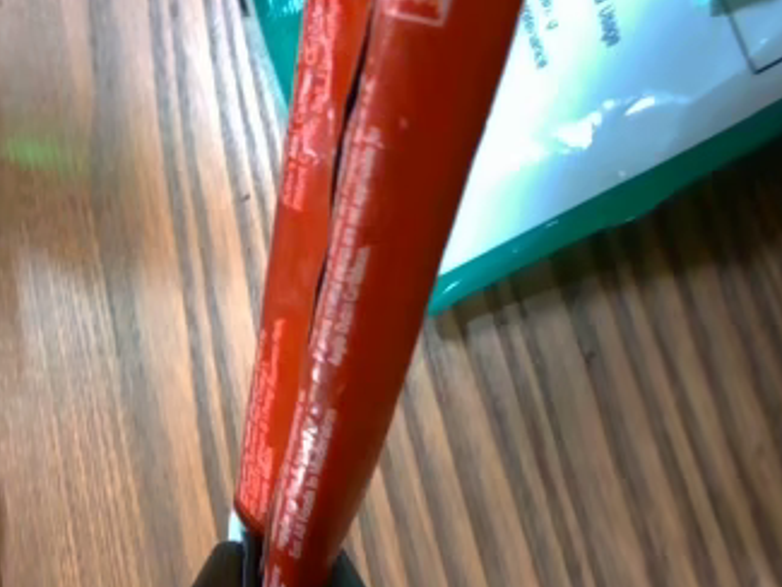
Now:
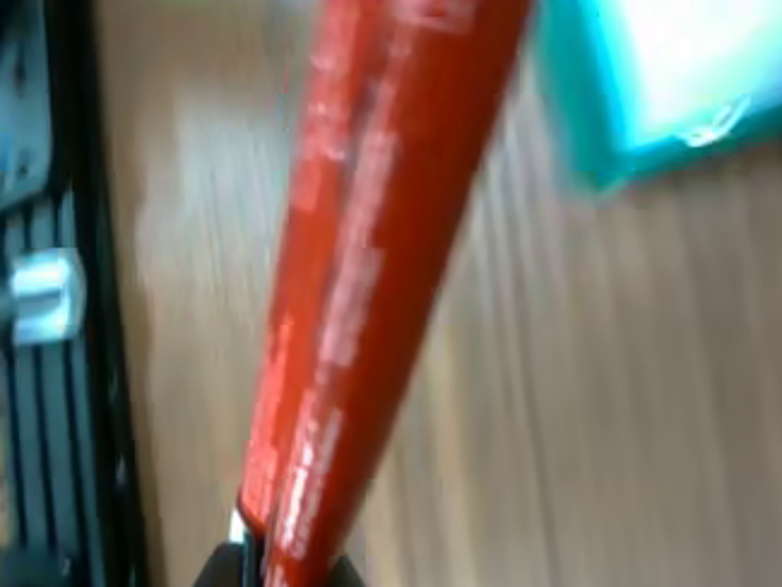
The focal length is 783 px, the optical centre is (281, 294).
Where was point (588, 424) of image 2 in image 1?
out of view
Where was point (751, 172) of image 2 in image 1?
[537, 299]
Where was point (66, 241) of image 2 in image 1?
out of view
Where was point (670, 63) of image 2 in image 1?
hidden
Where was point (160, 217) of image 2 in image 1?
[8, 390]
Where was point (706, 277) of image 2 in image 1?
[509, 421]
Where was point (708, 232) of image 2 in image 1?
[504, 369]
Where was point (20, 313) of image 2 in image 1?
out of view
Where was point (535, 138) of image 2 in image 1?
hidden
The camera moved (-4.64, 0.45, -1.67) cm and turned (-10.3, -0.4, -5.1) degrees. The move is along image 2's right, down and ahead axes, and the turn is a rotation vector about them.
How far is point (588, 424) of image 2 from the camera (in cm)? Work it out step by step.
Same point in image 1: out of view, so can't triangulate
Depth ≈ 17.6 cm
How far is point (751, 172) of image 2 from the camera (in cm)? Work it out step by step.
Same point in image 1: (537, 299)
Lens distortion: small
Corrected for the turn = (537, 299) rotated by (10.3, 0.4, 5.1) degrees = (551, 180)
Parallax in x = 551 − 751 = -200 px
Pixels from centre = 551 − 281 = 270 px
Depth = (focal length × move right − pixels from centre × move ahead) / parallax = (783 × (-4.64) − 270 × (-1.67)) / (-200) = (-3633.12 − (-450.9)) / (-200) = -3182.22 / (-200) = 15.9 cm
